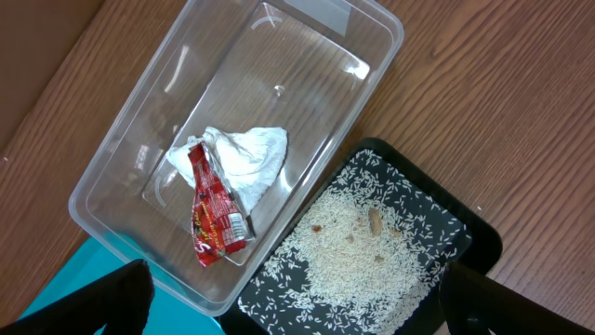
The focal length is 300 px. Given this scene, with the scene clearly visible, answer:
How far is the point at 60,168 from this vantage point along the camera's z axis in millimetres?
396

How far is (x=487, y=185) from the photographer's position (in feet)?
1.12

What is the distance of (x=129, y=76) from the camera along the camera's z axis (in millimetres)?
386

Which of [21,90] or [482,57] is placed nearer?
[482,57]

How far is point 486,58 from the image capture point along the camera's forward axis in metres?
0.34

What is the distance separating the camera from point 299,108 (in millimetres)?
365

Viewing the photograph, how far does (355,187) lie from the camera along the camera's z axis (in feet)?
1.16

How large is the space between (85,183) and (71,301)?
0.27 meters

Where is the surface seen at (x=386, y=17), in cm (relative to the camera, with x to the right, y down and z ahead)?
(7.8, -12.7, 25.6)

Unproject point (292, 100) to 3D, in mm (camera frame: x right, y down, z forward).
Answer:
(-3, -79, 366)

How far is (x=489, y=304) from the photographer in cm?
7.1

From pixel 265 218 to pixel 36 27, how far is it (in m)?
0.34

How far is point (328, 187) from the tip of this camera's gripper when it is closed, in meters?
0.27

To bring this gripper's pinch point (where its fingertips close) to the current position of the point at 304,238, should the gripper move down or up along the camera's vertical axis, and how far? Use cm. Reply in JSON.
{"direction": "down", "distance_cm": 5.1}

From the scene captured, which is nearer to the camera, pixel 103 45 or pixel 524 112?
pixel 524 112

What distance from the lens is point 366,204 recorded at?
35.2 centimetres

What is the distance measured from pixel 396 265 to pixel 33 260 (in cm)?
46.9

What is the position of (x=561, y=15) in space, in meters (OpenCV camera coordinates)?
(0.298, -0.169, 0.336)

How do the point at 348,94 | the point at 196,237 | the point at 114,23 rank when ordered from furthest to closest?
1. the point at 114,23
2. the point at 348,94
3. the point at 196,237

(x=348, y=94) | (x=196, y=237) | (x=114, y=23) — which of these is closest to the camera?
(x=196, y=237)

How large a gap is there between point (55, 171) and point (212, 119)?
226mm

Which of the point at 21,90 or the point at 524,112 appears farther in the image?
the point at 21,90

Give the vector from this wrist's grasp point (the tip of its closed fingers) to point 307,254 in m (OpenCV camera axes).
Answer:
(0.015, 0.070, 0.264)

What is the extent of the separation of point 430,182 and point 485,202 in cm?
7.0

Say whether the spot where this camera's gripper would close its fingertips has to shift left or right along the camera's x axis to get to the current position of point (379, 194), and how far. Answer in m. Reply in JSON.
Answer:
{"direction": "right", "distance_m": 0.099}

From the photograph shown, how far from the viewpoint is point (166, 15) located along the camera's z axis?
0.38 m

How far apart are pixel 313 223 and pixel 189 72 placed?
0.730ft
